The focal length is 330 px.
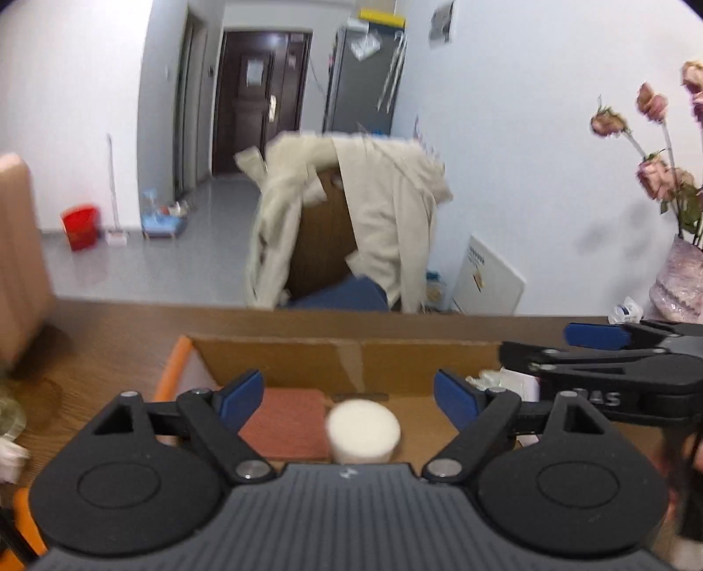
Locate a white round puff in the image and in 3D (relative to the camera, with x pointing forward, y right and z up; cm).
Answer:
(364,431), at (25.0, 1.1, -11.2)

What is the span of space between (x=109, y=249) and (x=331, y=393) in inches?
99.86

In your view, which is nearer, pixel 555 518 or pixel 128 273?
pixel 555 518

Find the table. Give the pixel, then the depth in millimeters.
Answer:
(110, 352), 308 millimeters

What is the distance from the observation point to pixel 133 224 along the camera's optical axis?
216.4 centimetres

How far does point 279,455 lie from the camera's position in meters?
0.222

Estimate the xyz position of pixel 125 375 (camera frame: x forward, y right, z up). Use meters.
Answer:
(0.287, -0.244, -0.089)

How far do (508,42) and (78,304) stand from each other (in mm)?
1605

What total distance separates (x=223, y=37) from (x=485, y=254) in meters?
4.208

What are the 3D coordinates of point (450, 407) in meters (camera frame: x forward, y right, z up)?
(0.123, 0.040, -0.046)

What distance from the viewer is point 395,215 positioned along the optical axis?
89.3 cm

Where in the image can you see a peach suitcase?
[18, 264]

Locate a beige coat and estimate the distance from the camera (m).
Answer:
(356, 219), 0.892 m

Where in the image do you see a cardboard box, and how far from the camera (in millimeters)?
(343, 358), 296 millimeters

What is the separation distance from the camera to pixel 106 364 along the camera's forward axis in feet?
0.956

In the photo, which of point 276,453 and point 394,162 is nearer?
point 276,453

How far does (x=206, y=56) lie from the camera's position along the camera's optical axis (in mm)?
2859

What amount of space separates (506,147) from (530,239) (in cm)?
39.9

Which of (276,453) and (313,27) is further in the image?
(313,27)

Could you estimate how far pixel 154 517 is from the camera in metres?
0.039

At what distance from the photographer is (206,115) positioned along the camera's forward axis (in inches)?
134.00

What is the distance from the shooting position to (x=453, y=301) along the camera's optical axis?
1496 mm
